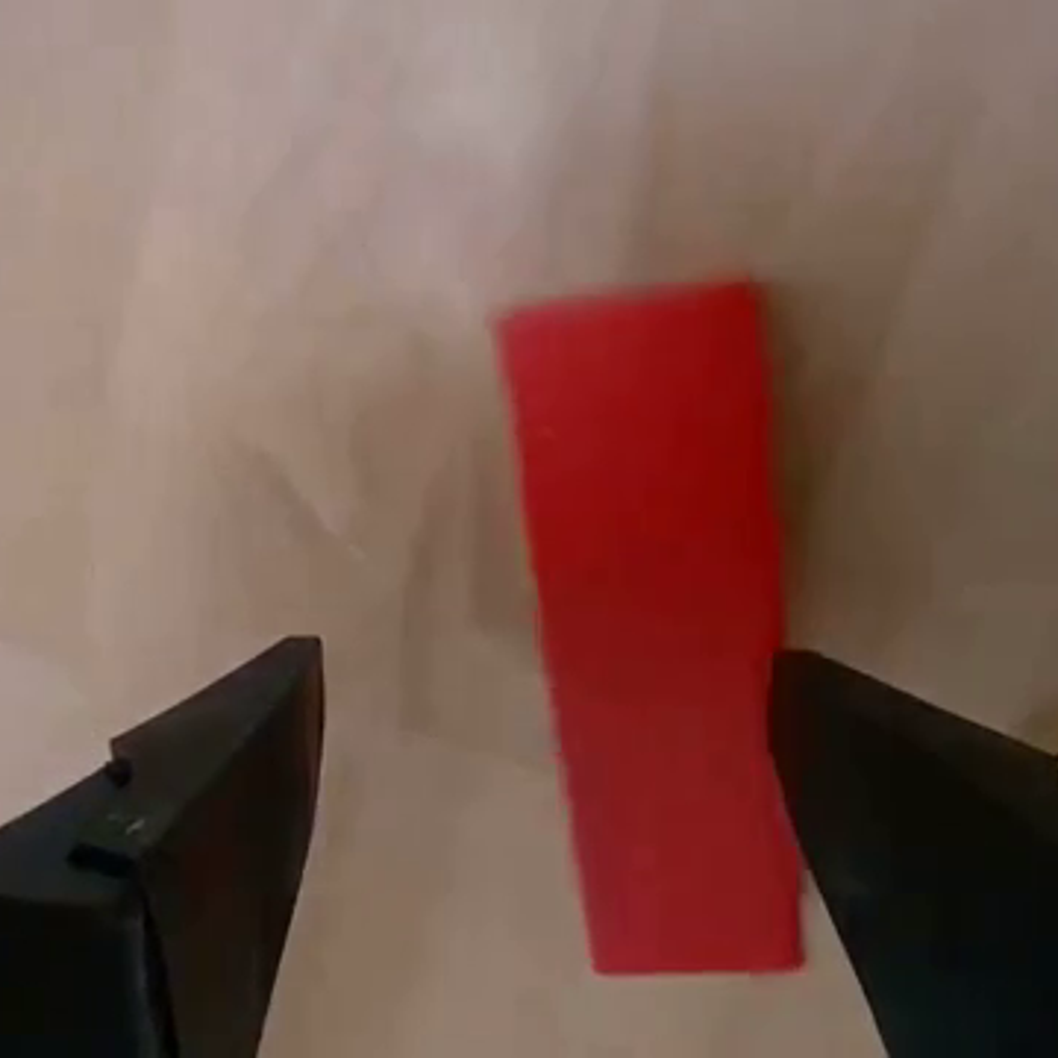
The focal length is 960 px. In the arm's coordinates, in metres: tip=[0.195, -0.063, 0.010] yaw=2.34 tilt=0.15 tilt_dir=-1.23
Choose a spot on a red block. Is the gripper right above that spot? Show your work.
Red block: at (650, 615)
Spot straight below the gripper: (569, 651)
Offset right in the picture: about 0.011 m
Offset up in the picture: about 0.006 m
Picture right, in the arm's axes = (cos(yaw), sin(yaw)) = (cos(2.34), sin(2.34)) = (-0.696, 0.718)
Picture up, in the arm's axes = (-sin(yaw), cos(yaw)) = (-0.718, -0.696)
Move = offset right * picture right + offset up * picture up = 0.011 * (-0.696, 0.718) + 0.006 * (-0.718, -0.696) = (-0.012, 0.004) m
New position = tip + move = (0.195, -0.063) + (-0.012, 0.004) = (0.183, -0.059) m
Distance to move = sqrt((-0.012)^2 + 0.004^2) = 0.013 m
Lined up (within 0.02 m)? 0.013 < 0.02, so yes
